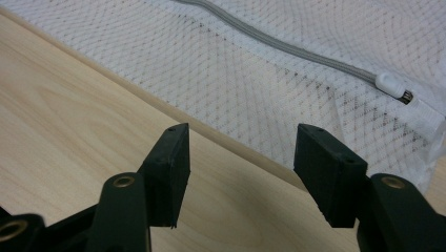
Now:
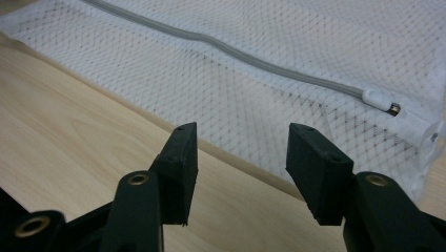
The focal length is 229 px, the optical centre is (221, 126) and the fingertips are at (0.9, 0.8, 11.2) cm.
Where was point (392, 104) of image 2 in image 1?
[405, 91]
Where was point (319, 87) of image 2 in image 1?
[328, 68]
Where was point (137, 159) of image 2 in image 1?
[120, 137]
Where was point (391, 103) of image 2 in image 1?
[405, 90]
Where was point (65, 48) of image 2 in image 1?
[30, 1]
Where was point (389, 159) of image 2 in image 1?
[397, 150]
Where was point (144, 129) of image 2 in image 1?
[128, 104]
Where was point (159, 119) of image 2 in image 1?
[146, 93]
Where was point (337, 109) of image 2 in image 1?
[346, 93]
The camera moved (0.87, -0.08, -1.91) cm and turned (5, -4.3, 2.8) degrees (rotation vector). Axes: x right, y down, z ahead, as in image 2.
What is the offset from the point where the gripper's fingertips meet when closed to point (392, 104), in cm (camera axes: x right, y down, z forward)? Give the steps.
Match in image 1: (405, 91)
Lens distortion: small
Without the rotation = (405, 91) rotated by (-5, 4.3, -2.8) degrees = (431, 100)
Parallax in x = 431 - 392 = 39 px
Pixels from centre = 431 - 221 = 210 px
Depth = (focal length × move right - pixels from centre × move ahead) / parallax = (229 × 0.87 - 210 × (-1.91)) / 39 = (199.23 - (-401.1)) / 39 = 600.33 / 39 = 15.4 cm
Right of the camera = (x - centre x) × depth / focal length = (392 - 221) × 15.4 / 229 = 11.5 cm
Down from the camera = (y - centre y) × depth / focal length = (104 - 126) × 15.4 / 229 = -1.5 cm
Offset = (right, down, depth) - fingertips = (11.5, -1.5, 15.4) - (0.9, 0.8, 11.2) = (10.6, -2.3, 4.2) cm
Is that point where the fingertips would close? no
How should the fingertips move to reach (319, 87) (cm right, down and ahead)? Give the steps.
Match in image 1: (328, 68)
Lens distortion: small
Without the rotation = (328, 68) rotated by (-5, 4.3, -2.8) degrees = (345, 81)
Parallax in x = 345 - 319 = 26 px
Pixels from centre = 345 - 221 = 124 px
Depth = (focal length × move right - pixels from centre × move ahead) / parallax = (229 × 0.87 - 124 × (-1.91)) / 26 = (199.23 - (-236.84)) / 26 = 436.07 / 26 = 16.8 cm
Right of the camera = (x - centre x) × depth / focal length = (319 - 221) × 16.8 / 229 = 7.2 cm
Down from the camera = (y - centre y) × depth / focal length = (87 - 126) × 16.8 / 229 = -2.9 cm
Offset = (right, down, depth) - fingertips = (7.2, -2.9, 16.8) - (0.9, 0.8, 11.2) = (6.3, -3.7, 5.6) cm
Is that point where the fingertips would close? no
